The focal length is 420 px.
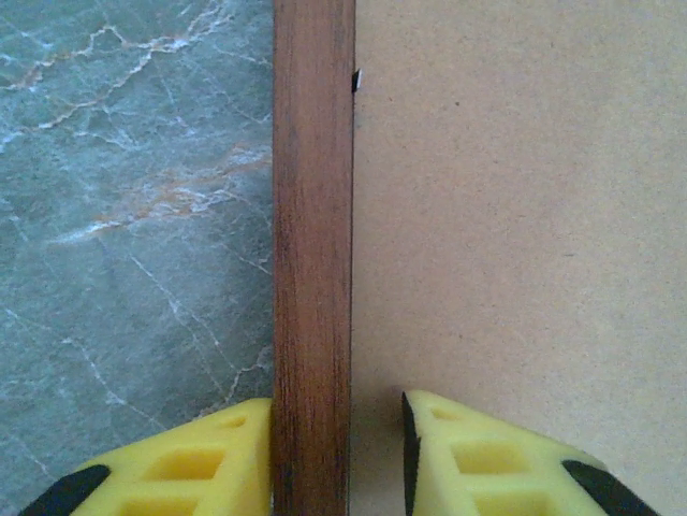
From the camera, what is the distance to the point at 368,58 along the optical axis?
0.09 meters

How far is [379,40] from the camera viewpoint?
3.67 inches

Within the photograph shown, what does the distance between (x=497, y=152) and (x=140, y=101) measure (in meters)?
0.08

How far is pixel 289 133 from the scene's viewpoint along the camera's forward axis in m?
0.08

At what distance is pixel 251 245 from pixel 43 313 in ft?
0.15

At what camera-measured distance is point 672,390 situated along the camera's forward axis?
11.3 cm

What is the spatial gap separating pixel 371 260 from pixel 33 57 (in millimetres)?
82

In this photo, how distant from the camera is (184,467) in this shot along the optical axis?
0.237 feet

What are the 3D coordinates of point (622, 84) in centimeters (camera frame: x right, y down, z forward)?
(7.1, -4.4, 10.4)

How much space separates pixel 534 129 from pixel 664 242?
0.05m

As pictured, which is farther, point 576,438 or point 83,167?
point 576,438

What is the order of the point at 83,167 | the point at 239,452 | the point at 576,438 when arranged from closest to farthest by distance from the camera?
1. the point at 239,452
2. the point at 83,167
3. the point at 576,438

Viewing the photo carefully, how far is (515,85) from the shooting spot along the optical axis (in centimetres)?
10.0

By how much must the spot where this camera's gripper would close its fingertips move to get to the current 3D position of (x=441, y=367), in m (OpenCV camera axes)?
(0.024, -0.008, 0.009)

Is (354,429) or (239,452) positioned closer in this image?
(239,452)

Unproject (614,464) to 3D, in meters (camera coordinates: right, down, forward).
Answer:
(0.075, 0.056, 0.114)

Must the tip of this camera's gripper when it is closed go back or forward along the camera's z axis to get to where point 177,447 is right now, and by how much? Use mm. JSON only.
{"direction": "back", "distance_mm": 23}

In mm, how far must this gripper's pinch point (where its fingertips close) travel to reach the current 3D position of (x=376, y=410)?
11

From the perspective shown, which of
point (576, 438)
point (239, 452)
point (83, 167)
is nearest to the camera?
point (239, 452)

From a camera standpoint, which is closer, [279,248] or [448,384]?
[279,248]

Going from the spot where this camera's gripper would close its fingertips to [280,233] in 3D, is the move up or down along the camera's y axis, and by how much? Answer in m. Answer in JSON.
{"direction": "up", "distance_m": 0.039}

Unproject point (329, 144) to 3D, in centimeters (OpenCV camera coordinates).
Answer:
(-0.2, -2.1, 7.9)

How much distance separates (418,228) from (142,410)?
7.5cm

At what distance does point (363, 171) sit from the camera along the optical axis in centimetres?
9.5

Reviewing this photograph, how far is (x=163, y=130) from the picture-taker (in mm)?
90

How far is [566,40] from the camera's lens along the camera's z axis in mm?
101

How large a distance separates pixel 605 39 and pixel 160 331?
127 mm
